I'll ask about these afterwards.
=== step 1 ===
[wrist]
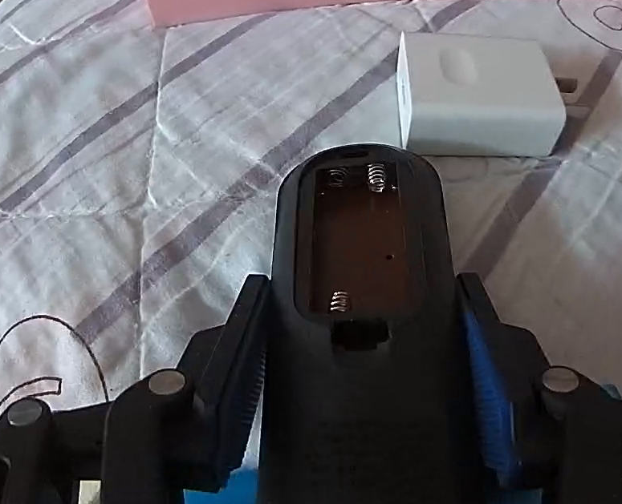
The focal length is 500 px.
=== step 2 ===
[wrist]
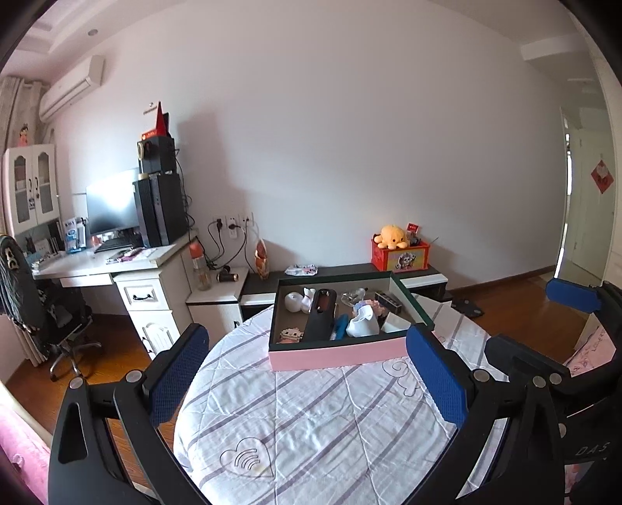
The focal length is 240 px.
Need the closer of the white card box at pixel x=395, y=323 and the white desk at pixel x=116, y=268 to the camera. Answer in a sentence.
Of the white card box at pixel x=395, y=323 and the white desk at pixel x=116, y=268, the camera is closer to the white card box.

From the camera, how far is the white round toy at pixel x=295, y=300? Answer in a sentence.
Relative to the camera, the white round toy at pixel x=295, y=300 sits at a depth of 49.8 cm.

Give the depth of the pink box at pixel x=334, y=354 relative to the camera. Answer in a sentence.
From the lens, the pink box at pixel x=334, y=354 is about 35.3 cm away.

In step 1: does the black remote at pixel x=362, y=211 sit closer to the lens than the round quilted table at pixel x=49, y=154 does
yes

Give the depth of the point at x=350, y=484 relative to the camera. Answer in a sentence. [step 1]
The point at x=350, y=484 appears at a camera distance of 8.2 cm.

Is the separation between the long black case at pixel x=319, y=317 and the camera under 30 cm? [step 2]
no

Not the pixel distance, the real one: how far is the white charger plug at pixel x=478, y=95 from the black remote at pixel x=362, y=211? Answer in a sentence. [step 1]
The actual distance between the white charger plug at pixel x=478, y=95 and the black remote at pixel x=362, y=211 is close to 5.1 cm.

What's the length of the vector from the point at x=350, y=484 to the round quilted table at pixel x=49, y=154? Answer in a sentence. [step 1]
From the point at x=350, y=484 to the round quilted table at pixel x=49, y=154 it is 14.4 cm.

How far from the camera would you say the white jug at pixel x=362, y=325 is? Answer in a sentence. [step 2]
The white jug at pixel x=362, y=325 has a depth from the camera of 38.7 cm.

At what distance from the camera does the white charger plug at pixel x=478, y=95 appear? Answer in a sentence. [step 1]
Along the camera's viewing axis, the white charger plug at pixel x=478, y=95 is 13.2 cm out.

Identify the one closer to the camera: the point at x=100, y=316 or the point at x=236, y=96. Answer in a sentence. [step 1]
When the point at x=100, y=316 and the point at x=236, y=96 are compared by distance to the camera, the closer is the point at x=100, y=316.

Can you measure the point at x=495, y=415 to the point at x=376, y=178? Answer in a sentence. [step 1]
As the crow flies, the point at x=495, y=415 to the point at x=376, y=178 is 6.9 cm.

